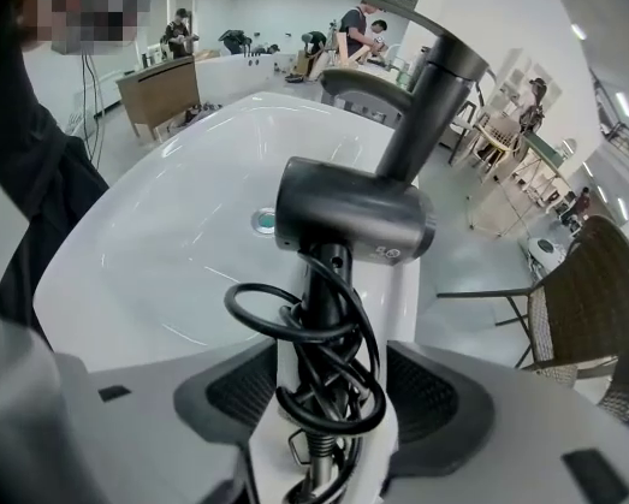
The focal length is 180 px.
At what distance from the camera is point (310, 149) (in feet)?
1.101

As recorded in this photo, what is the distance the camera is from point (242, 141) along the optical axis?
0.286 m

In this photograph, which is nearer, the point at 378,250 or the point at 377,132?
the point at 378,250

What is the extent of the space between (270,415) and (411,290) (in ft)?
0.509

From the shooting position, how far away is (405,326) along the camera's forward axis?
135mm

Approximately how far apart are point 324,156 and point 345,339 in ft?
1.071

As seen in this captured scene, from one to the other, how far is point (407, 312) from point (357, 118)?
0.442 m

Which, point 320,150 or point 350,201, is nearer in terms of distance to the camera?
point 350,201

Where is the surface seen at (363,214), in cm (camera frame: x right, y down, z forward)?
(3.1, -2.4, 11.2)

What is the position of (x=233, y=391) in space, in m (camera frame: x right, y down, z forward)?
(-0.037, 0.061, 0.065)

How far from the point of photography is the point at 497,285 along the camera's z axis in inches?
31.96

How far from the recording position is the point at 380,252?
0.125 metres

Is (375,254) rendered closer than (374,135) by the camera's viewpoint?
Yes

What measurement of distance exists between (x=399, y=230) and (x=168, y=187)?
0.875ft

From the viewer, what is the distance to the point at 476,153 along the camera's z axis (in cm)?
174.9

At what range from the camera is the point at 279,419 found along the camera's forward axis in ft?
0.323

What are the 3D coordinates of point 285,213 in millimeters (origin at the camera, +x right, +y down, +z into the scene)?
(-19, -25, 115)

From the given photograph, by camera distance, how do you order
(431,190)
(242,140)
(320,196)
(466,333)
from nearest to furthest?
(320,196)
(242,140)
(466,333)
(431,190)

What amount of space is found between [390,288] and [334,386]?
98 millimetres

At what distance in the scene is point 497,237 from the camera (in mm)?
1042

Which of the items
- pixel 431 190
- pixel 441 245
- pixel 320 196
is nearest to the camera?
pixel 320 196

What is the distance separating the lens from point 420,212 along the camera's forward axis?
0.114 metres

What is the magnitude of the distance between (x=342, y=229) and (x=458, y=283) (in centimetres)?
103.3
